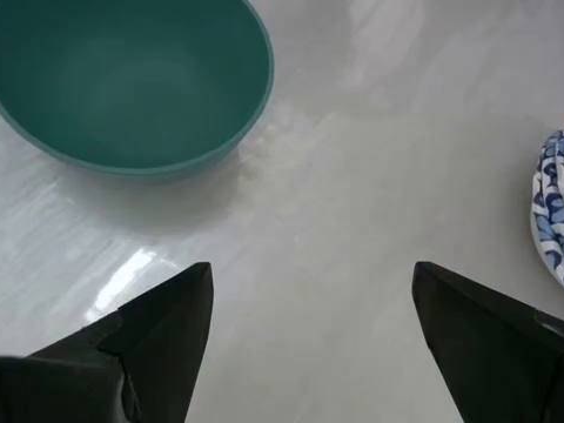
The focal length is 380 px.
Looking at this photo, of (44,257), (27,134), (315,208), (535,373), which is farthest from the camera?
(315,208)

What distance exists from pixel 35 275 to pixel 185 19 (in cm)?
18.2

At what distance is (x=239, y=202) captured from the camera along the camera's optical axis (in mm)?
263

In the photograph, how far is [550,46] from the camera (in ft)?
1.395

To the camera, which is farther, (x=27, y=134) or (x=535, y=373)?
(x=27, y=134)

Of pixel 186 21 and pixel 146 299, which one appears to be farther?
pixel 186 21

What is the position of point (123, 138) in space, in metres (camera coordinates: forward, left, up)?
(0.244, 0.102, 0.047)

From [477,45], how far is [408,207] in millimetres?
218

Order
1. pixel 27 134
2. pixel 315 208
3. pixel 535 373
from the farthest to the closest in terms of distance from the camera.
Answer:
1. pixel 315 208
2. pixel 27 134
3. pixel 535 373

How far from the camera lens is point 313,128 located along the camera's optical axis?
0.301 metres

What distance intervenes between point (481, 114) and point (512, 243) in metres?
0.126

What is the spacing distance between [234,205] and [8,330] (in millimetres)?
147

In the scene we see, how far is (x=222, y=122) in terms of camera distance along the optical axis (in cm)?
25.0

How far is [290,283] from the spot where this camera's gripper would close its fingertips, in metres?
0.146

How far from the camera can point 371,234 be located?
28.2cm

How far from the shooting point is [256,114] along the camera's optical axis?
0.630ft

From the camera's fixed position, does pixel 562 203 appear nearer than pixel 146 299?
No

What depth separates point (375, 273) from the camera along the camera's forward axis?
0.890 ft

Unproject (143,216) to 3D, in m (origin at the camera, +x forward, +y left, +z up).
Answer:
(0.243, 0.089, -0.003)

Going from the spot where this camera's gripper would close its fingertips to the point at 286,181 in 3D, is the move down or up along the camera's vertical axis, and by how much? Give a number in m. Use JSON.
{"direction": "up", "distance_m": 0.042}

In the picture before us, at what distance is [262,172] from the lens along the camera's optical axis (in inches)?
10.86

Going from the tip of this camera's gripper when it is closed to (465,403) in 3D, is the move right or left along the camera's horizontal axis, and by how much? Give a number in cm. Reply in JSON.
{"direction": "right", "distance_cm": 3.1}

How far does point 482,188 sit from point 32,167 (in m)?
0.339

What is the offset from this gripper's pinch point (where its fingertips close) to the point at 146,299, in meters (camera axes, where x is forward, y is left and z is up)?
(-0.029, 0.038, 0.002)

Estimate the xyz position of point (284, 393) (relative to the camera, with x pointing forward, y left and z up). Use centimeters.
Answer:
(22.8, -0.2, -11.0)

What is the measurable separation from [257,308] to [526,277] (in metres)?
0.219

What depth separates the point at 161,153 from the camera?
247mm
